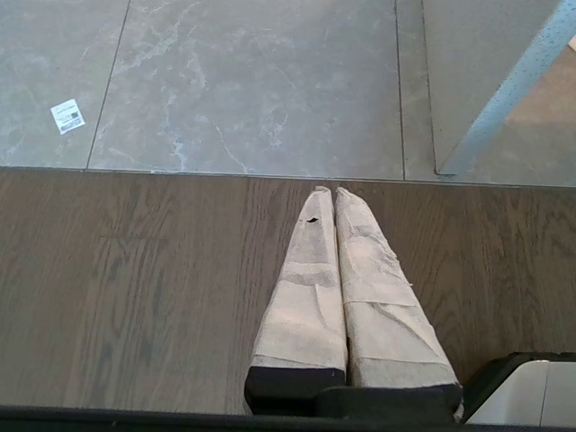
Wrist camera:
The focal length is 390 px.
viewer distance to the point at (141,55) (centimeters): 89
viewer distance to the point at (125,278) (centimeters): 71
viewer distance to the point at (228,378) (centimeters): 65
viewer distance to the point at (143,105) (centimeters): 84
